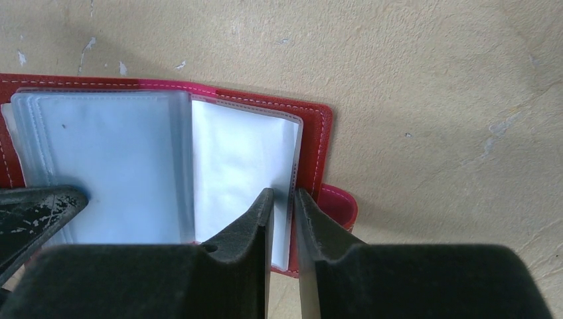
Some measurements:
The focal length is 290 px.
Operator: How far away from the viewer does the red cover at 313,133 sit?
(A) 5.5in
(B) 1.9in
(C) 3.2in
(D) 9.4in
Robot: A
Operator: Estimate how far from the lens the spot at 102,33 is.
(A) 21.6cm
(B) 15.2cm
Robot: B
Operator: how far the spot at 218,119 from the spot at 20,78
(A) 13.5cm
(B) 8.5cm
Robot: A
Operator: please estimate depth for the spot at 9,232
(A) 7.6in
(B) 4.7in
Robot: B
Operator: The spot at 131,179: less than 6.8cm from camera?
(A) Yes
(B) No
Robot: B
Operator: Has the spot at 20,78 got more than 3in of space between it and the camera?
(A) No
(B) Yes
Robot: B
